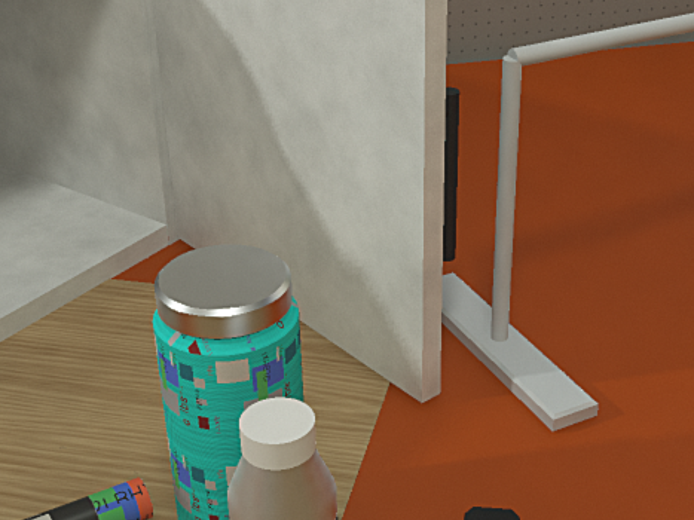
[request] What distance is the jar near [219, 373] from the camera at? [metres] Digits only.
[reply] 0.518
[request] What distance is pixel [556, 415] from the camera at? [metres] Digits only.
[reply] 0.661
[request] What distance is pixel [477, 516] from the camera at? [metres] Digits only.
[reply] 0.592
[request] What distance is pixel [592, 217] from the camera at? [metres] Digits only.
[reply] 0.877
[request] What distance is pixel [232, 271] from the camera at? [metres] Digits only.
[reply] 0.534
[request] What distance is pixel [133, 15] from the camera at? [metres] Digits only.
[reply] 0.779
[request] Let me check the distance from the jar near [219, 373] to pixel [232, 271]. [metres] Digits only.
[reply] 0.046
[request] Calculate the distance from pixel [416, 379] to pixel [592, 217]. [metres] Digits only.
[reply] 0.257
